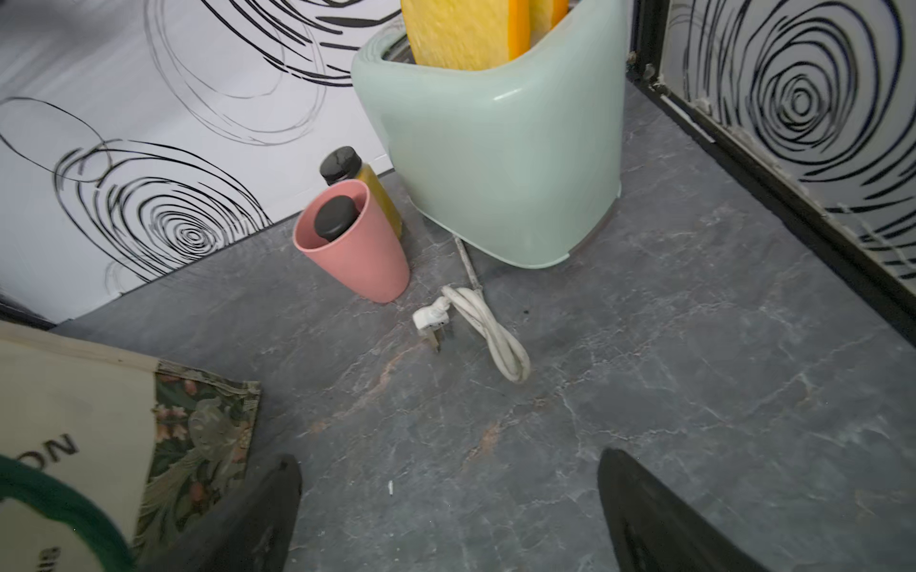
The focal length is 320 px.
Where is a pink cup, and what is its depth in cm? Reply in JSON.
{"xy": [354, 248], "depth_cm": 26.7}
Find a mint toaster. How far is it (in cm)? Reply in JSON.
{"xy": [504, 163], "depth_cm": 20.7}
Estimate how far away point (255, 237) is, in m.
0.527
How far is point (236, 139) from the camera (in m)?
0.468
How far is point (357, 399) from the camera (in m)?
0.299
